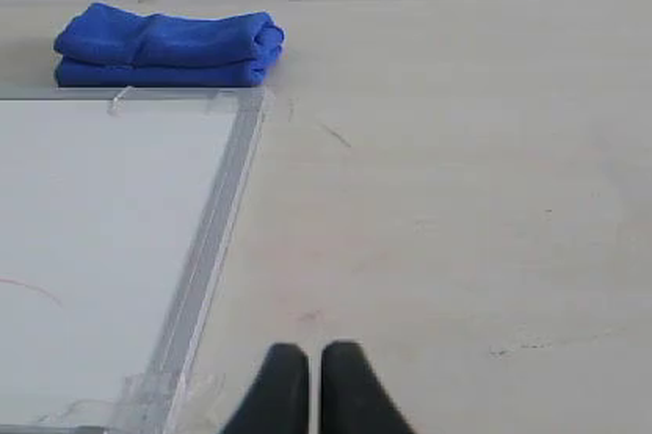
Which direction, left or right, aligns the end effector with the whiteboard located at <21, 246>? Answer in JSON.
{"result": "left"}
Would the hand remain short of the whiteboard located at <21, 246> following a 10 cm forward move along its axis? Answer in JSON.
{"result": true}
